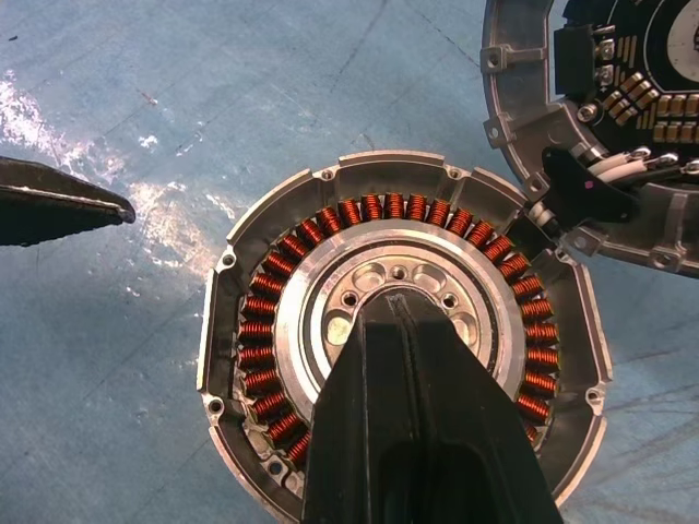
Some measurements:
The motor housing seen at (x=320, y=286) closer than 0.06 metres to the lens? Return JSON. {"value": false}
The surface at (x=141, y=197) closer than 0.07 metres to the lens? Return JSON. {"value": false}
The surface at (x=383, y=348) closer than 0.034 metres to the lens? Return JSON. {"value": false}
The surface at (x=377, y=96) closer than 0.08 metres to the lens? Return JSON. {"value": false}
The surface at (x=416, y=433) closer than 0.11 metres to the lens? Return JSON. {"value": true}
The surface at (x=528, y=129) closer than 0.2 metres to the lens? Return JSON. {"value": true}
